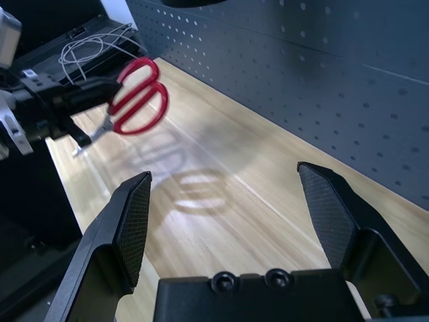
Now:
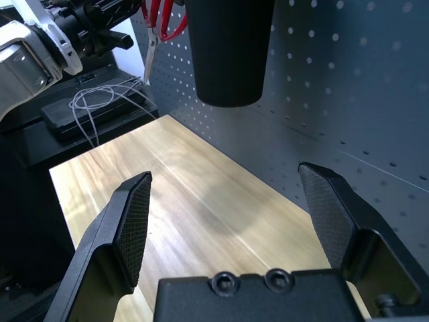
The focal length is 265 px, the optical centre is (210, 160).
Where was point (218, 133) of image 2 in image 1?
[211, 67]
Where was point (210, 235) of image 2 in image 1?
[205, 177]
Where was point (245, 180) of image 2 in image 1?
[243, 117]
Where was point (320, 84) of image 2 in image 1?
out of view
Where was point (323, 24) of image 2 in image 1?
out of view
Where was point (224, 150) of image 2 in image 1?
[220, 87]
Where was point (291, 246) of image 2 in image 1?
[295, 182]
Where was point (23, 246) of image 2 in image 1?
[38, 207]
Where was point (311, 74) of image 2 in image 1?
out of view
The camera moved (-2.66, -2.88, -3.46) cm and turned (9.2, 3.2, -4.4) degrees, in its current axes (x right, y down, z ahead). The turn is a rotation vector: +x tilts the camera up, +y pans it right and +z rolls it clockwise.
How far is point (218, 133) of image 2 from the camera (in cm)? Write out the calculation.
Same point in image 1: (211, 67)
Lens distortion: small
Without the rotation = (211, 67) rotated by (-9.2, -3.2, 4.4) degrees = (202, 112)
Shift in y = 112 - 133 = -21 px
Pixels from centre = 112 - 160 = -48 px
Depth = (focal length * move down - pixels from centre * move ahead) / shift = (265 * (-2.88) - (-48) * (-3.46)) / (-21) = (-763.2 - 166.08) / (-21) = -929.28 / (-21) = 44.3 cm
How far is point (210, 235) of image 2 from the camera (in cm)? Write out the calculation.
Same point in image 1: (205, 177)
Lens distortion: small
Without the rotation = (205, 177) rotated by (-9.2, -3.2, 4.4) degrees = (187, 220)
Shift in x = 187 - 210 = -23 px
Pixels from centre = 187 - 210 = -23 px
Depth = (focal length * move right - pixels from centre * move ahead) / shift = (265 * (-2.66) - (-23) * (-3.46)) / (-23) = (-704.9 - 79.58) / (-23) = -784.48 / (-23) = 34.1 cm
